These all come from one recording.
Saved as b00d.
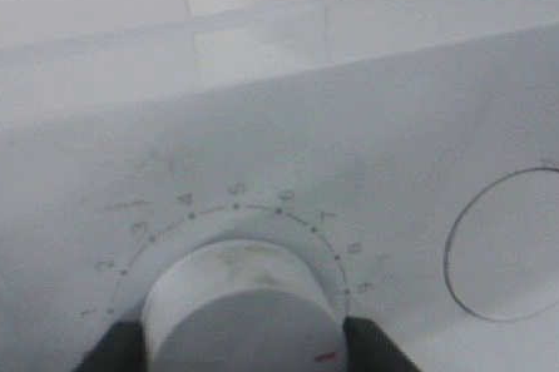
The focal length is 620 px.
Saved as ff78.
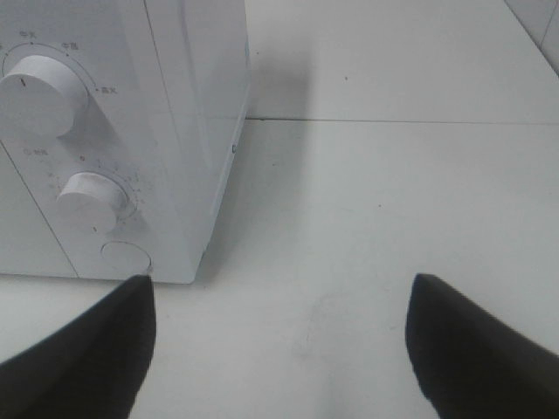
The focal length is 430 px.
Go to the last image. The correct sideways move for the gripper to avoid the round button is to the right.
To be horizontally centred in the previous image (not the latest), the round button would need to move left.
